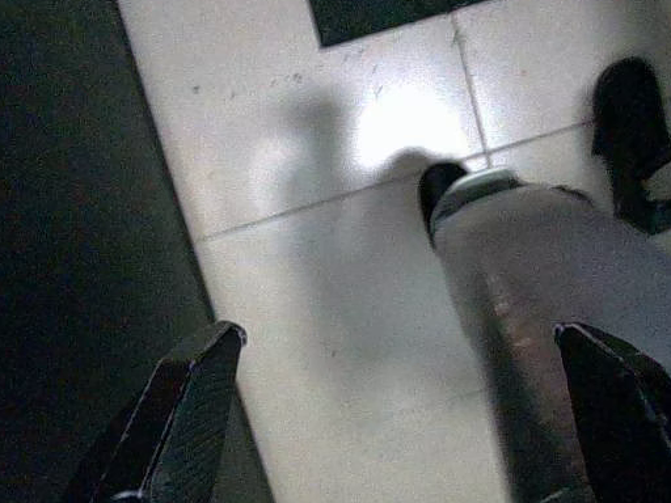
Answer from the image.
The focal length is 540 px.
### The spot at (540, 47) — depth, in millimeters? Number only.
574

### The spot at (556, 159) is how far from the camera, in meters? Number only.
0.594

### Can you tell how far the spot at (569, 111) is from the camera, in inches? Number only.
23.0

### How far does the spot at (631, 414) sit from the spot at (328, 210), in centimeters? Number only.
55.9

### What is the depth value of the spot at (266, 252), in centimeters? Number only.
64.8

